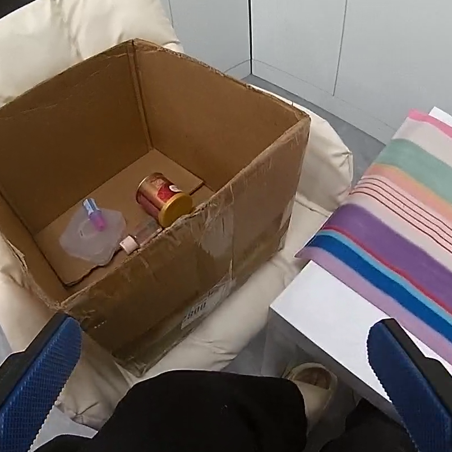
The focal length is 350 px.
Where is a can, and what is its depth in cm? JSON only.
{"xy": [159, 196], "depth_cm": 45.7}
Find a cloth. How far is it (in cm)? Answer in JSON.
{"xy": [409, 241], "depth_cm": 41.0}
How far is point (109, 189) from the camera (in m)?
0.544
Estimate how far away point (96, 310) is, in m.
0.225
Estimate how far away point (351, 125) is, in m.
1.218
